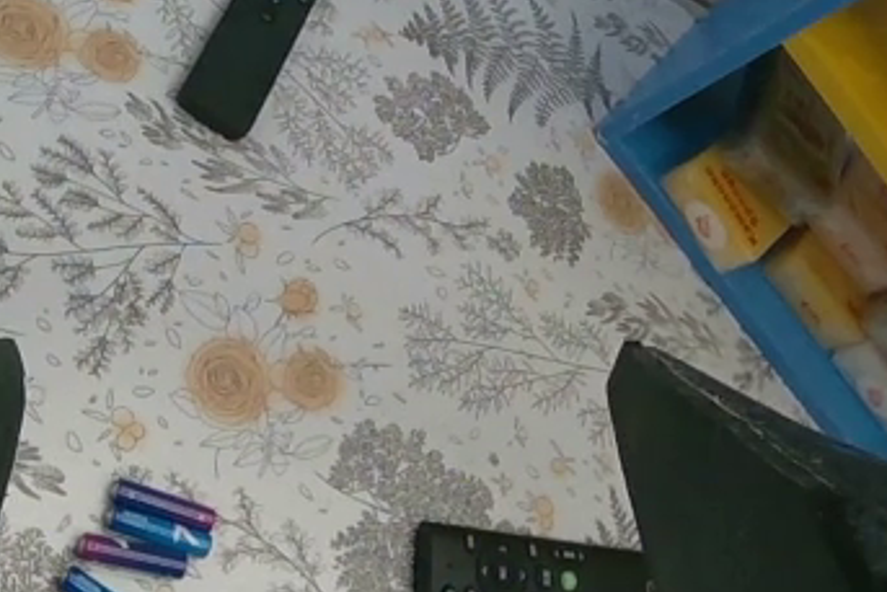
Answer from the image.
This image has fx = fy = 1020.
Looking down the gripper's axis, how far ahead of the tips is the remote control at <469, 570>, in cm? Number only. 10
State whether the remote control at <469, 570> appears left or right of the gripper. right
